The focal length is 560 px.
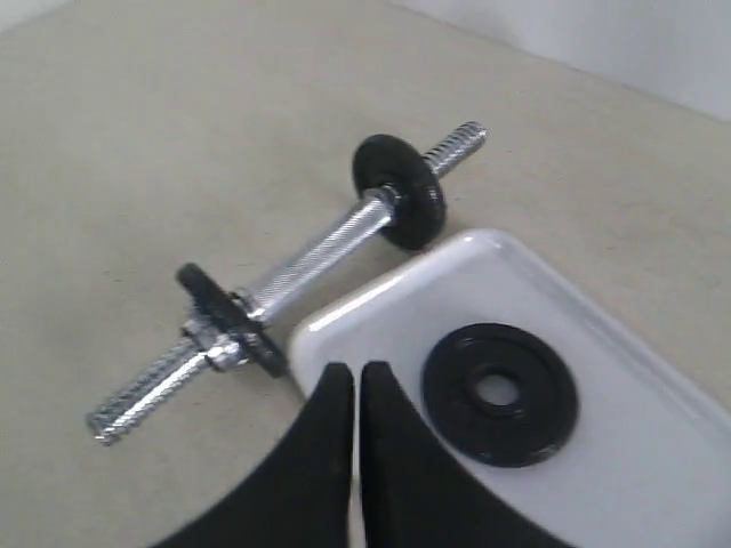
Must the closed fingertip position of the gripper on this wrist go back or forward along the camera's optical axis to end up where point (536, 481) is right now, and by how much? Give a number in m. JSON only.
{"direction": "forward", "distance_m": 0.200}

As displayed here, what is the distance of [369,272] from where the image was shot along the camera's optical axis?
441mm

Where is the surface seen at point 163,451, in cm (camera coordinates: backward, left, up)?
(-36.0, 12.7, -12.7)

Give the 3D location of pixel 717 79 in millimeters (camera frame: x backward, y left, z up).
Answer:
(-508, -316, 153)

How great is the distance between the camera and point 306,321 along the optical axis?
1.318 ft

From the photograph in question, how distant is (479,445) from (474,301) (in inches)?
4.44

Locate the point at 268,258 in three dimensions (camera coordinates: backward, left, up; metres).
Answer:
(-0.460, 0.077, -0.006)

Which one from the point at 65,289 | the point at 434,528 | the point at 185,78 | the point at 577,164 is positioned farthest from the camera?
the point at 185,78

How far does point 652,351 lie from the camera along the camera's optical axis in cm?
36.9

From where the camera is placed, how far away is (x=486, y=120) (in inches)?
22.27

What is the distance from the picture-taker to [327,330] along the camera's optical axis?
15.78 inches

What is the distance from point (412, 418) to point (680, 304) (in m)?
0.37

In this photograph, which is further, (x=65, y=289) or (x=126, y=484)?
(x=65, y=289)

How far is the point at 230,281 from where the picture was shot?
448mm

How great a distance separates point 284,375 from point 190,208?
205 mm

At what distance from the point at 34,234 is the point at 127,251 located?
9.8 cm

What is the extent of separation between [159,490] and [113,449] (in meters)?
0.05

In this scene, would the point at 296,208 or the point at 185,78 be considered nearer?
the point at 296,208

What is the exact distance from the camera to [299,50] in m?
0.70

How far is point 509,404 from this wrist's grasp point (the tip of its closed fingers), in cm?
24.2

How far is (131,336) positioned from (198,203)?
0.14m

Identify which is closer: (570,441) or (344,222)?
(570,441)

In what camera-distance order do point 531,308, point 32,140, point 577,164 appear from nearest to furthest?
1. point 531,308
2. point 577,164
3. point 32,140

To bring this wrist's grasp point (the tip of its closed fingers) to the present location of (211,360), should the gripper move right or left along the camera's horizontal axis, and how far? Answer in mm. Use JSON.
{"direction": "left", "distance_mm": 89}

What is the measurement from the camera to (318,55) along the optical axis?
0.69 meters

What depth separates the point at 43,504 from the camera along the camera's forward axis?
34.5 cm

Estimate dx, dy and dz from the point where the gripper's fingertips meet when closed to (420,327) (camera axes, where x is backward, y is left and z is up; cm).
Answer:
(-27.7, -4.1, -2.2)
